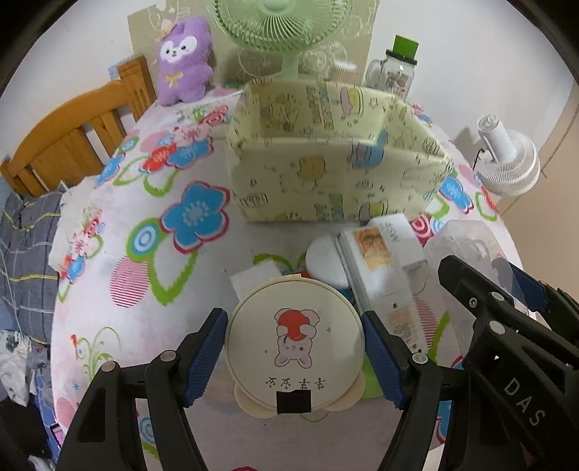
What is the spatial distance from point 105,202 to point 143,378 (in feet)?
0.981

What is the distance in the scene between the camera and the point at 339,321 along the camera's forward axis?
0.108 metres

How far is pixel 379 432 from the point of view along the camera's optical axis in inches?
5.28

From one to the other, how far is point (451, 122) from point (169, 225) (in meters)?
0.874

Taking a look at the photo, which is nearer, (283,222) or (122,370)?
(122,370)

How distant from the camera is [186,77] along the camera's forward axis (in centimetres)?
31.2

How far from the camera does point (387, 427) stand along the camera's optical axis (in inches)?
5.37

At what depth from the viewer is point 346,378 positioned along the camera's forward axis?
0.097 meters

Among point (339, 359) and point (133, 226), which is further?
point (133, 226)

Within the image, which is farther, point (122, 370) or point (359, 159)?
point (359, 159)

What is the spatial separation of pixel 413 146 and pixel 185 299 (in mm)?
280

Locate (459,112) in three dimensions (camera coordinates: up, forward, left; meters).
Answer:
(0.484, 0.485, -0.578)

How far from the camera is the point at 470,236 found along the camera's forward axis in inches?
4.52

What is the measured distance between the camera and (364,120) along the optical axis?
25.1 centimetres

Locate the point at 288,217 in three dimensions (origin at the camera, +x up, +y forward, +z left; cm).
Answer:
(3.4, 21.3, 0.4)

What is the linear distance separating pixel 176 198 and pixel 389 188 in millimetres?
232

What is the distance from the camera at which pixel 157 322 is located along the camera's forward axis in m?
0.170
